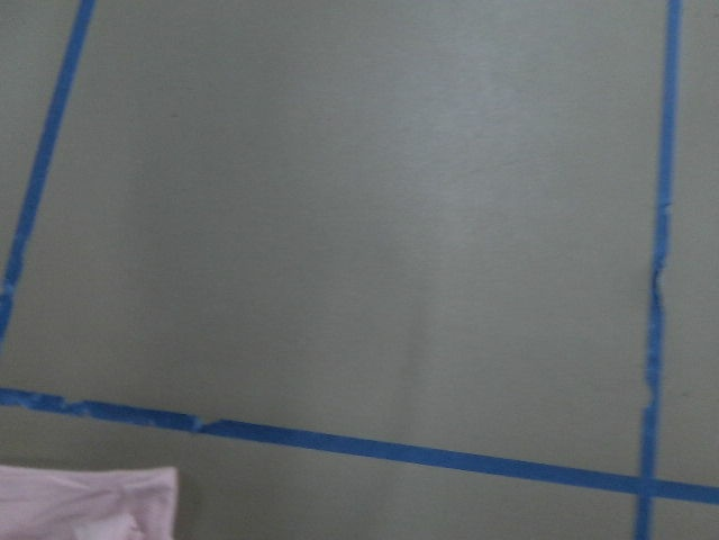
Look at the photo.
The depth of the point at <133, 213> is 13.3 inches.
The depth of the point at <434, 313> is 13.3 inches.
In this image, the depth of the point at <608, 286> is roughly 13.8 inches.
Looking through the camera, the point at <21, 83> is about 13.7 inches away.
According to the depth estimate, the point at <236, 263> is 13.2 inches from the camera.
